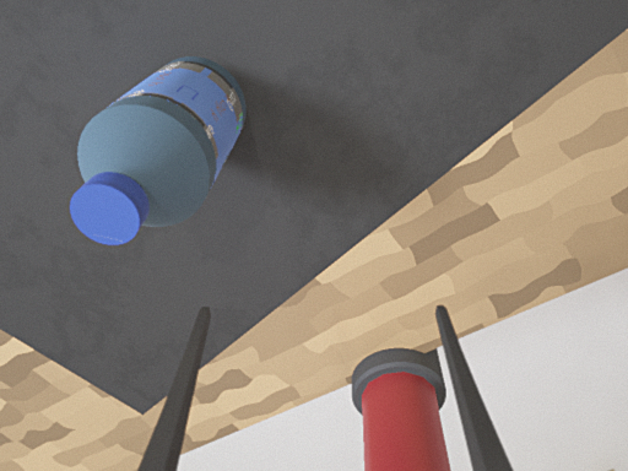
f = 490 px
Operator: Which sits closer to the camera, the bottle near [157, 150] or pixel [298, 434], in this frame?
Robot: The bottle near [157, 150], I think.
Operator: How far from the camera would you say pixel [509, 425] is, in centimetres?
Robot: Estimated at 185.0 cm.
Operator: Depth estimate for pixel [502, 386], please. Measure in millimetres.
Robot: Roughly 1749 mm.
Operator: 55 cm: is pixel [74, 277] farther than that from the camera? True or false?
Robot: False
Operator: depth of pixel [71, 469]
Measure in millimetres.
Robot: Looks like 592 mm.
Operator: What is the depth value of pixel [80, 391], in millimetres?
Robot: 519 mm or so.
